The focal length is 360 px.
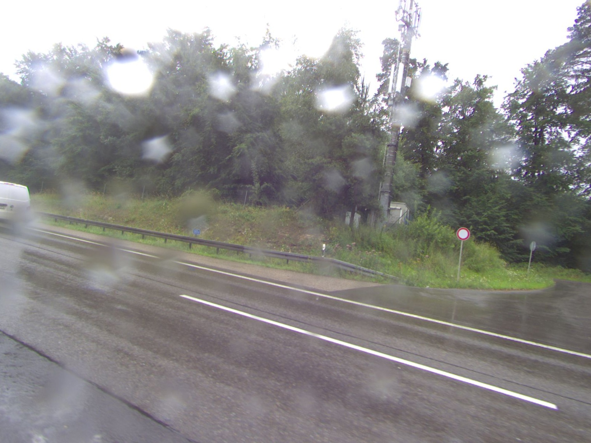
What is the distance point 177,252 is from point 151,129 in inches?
692

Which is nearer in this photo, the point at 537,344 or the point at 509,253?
the point at 537,344

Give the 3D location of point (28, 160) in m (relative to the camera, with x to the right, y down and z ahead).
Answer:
(-35.05, -7.73, 47.66)

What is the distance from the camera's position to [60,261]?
29.8ft

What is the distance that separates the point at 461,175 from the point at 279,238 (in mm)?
34164

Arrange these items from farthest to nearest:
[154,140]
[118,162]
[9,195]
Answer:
[118,162]
[154,140]
[9,195]

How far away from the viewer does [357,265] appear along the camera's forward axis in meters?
15.8

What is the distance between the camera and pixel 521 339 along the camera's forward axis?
24.5 ft

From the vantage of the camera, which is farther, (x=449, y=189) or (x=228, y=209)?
(x=449, y=189)

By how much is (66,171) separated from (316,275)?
116ft

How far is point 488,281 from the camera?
58.7 feet

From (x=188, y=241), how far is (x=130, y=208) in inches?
366

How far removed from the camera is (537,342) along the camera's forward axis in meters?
7.56

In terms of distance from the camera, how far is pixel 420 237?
21.6 metres

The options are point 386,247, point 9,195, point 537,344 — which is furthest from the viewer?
point 386,247

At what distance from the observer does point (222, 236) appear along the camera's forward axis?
20451 millimetres

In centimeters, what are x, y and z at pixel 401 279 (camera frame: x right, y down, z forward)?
(458, 241, 1575)

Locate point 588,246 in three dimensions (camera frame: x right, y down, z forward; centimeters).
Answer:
(3860, 325, 4840)

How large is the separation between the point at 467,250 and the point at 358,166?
8.98m

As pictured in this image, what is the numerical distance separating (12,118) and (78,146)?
23.2 meters

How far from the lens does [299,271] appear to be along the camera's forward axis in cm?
1579

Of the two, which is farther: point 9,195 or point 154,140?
point 154,140

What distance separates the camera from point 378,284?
46.8 feet
